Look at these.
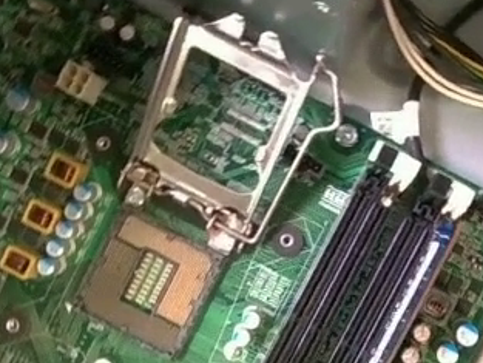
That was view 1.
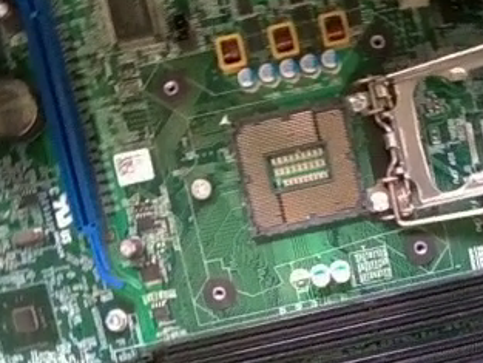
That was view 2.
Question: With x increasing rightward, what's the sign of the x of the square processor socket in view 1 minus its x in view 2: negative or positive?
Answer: negative

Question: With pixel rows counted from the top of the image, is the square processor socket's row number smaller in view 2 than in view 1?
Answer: yes

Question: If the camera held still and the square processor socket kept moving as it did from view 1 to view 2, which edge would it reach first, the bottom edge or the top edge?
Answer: the top edge

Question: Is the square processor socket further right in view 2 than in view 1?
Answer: yes

